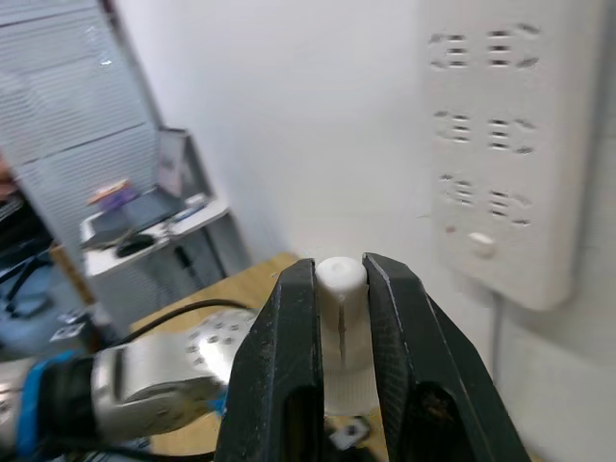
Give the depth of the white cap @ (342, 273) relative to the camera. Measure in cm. 9.5
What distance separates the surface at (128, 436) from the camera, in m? 0.238
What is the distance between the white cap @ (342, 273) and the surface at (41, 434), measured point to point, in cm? 23.2
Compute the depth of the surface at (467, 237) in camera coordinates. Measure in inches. 9.9
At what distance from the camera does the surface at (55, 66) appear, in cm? 109.4
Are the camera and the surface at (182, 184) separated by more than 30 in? Yes
